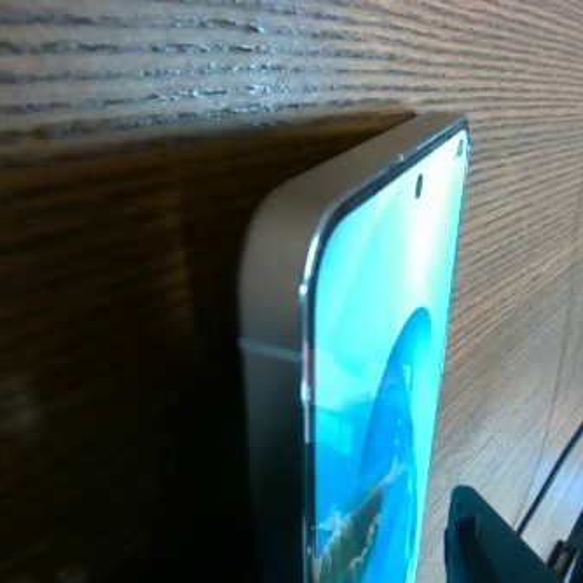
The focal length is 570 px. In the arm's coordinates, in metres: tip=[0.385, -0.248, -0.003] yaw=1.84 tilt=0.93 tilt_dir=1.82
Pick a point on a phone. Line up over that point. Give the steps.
Phone: at (351, 243)
Spot straight below the gripper: (357, 515)
Gap right in the picture ≈ -0.010 m
Gap up in the picture ≈ 0.053 m
Picture right, in the arm's axes = (cos(yaw), sin(yaw)) = (cos(1.84), sin(1.84)) = (-0.266, 0.964)
Picture up, in the arm's axes = (-sin(yaw), cos(yaw)) = (-0.964, -0.266)
Move = gap right · picture right + gap up · picture up = -0.010 · (-0.266, 0.964) + 0.053 · (-0.964, -0.266) = (-0.048, -0.024) m
New position = tip + move = (0.385, -0.248) + (-0.048, -0.024) = (0.337, -0.272) m
Distance to move = √((-0.048)² + (-0.024)²) = 0.054 m
Lined up before the move (within 0.02 m)? 0.054 ≥ 0.02, so no
